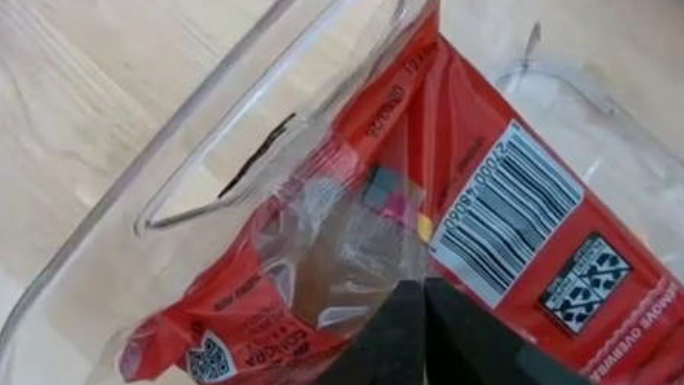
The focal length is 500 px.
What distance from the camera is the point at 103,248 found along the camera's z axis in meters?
0.208

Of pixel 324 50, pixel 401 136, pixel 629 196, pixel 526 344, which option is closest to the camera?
pixel 526 344

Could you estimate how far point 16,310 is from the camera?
0.710 ft

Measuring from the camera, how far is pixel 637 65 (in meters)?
0.161

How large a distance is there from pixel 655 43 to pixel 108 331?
22.9 centimetres

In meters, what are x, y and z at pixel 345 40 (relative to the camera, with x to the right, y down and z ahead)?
(0.002, -0.056, 0.187)

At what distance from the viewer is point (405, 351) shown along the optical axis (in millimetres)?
70

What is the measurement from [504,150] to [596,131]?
2.52 inches

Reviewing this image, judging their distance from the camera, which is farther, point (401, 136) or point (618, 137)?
point (618, 137)

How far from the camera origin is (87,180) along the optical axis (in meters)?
0.212

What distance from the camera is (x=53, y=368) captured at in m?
0.210

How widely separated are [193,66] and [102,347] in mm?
119

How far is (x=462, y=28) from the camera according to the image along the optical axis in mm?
176

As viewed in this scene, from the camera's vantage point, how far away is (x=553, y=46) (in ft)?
0.552

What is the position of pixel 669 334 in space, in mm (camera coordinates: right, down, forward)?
(88, 38, 127)

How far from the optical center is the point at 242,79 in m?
0.197

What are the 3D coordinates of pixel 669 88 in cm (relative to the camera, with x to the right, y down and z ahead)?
(10.7, -3.4, 15.8)

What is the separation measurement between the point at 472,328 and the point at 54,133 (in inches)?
8.05

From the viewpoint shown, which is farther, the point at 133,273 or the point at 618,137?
the point at 133,273

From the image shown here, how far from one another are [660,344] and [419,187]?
0.264 feet

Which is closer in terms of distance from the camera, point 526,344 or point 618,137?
point 526,344

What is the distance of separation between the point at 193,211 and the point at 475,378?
155 millimetres

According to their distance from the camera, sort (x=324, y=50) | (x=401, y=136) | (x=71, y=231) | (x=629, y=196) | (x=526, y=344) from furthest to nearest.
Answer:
(x=71, y=231)
(x=324, y=50)
(x=629, y=196)
(x=401, y=136)
(x=526, y=344)
